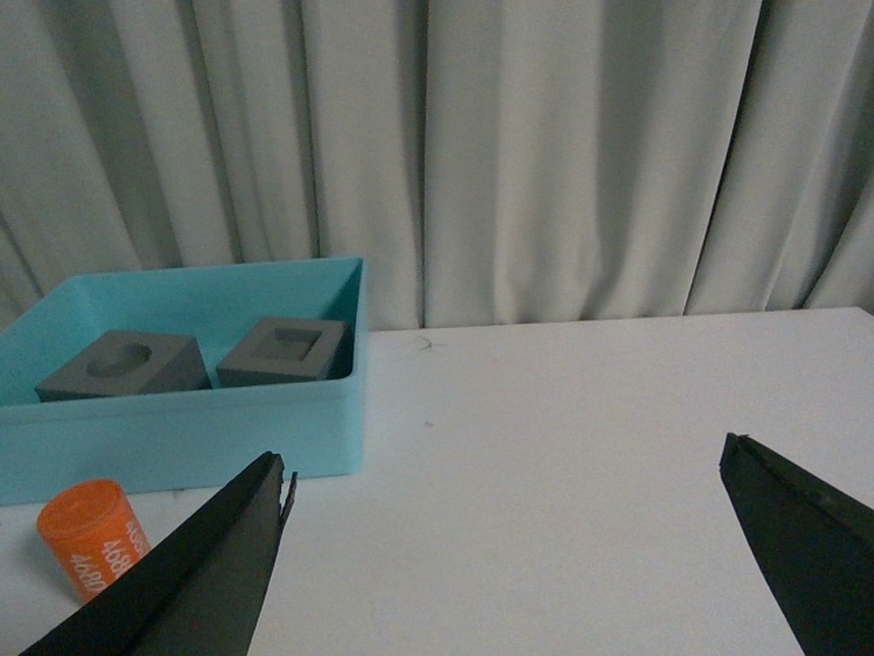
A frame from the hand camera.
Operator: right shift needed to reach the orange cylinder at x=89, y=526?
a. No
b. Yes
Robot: a
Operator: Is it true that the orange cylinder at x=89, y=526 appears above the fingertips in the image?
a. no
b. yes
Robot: a
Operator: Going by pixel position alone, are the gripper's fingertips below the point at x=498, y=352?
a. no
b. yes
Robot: b
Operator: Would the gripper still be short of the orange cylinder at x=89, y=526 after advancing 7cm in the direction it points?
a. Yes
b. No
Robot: a
